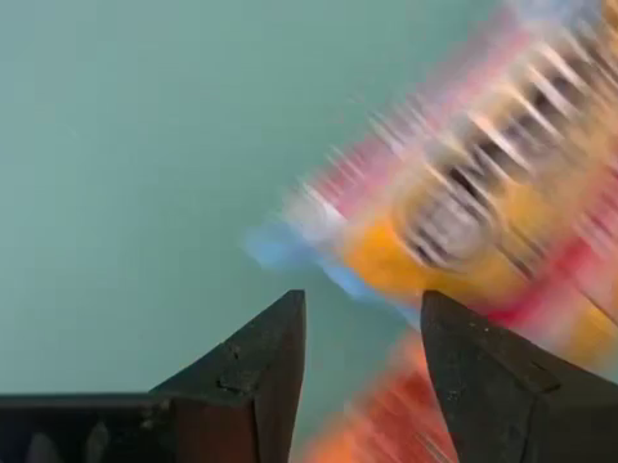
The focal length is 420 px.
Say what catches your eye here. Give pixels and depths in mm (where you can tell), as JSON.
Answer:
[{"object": "multicoloured packet", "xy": [515, 185], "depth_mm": 103}, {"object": "red packet", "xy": [381, 425]}]

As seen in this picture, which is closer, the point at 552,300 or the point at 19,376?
the point at 552,300

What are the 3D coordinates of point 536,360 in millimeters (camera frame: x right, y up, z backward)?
(37, -21, -66)

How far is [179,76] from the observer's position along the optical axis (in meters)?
0.15

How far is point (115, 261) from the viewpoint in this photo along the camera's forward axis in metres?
0.16

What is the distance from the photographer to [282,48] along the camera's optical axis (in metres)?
0.15

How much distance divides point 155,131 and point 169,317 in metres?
0.07

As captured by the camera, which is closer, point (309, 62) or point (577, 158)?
point (577, 158)

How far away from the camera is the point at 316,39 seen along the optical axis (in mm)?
154

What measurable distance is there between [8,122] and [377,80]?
136 mm

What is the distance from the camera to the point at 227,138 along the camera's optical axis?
0.16 meters

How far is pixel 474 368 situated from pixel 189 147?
4.88 inches

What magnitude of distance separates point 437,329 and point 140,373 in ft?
0.40

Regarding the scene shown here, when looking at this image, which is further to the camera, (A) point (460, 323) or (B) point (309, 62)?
(B) point (309, 62)

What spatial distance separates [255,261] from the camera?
0.524ft

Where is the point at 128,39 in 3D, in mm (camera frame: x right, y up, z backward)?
(-65, 70, -153)

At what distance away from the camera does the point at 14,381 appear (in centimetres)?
16.2

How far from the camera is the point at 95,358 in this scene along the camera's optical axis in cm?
16.2
